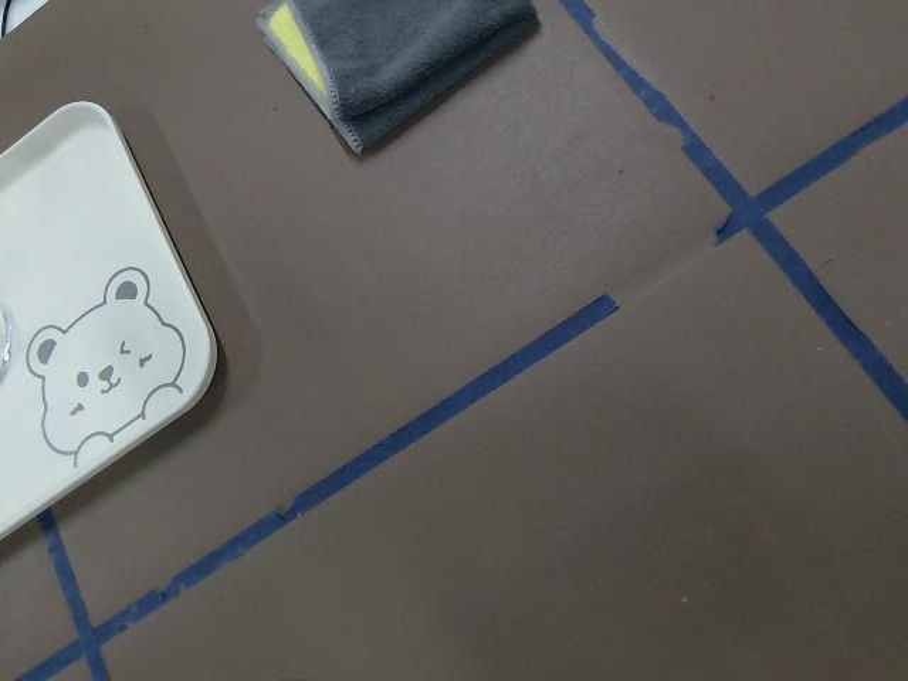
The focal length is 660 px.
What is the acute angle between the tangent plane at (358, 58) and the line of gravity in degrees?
about 66 deg
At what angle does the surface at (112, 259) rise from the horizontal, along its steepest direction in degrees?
about 0 deg
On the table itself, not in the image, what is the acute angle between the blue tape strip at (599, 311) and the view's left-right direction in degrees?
about 31 deg
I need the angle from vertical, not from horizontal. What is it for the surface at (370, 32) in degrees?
about 81 deg
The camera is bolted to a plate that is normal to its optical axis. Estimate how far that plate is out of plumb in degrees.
about 70 deg
